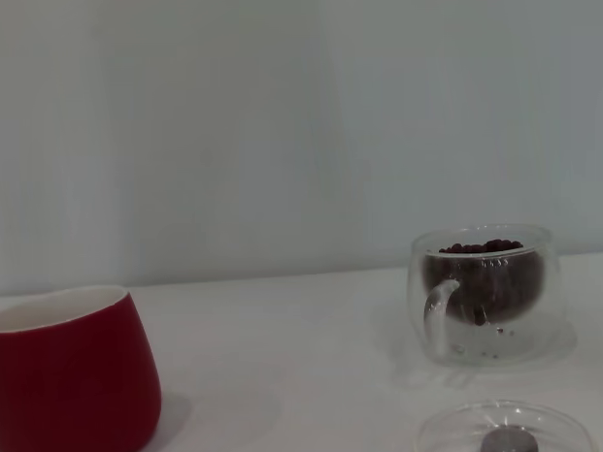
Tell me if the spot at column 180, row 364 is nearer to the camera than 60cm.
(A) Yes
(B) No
A
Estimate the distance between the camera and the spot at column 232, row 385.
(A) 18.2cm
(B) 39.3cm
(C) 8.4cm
B
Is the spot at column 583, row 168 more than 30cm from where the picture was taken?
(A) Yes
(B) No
A
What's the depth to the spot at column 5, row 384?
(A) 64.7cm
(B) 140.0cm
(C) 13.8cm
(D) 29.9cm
D
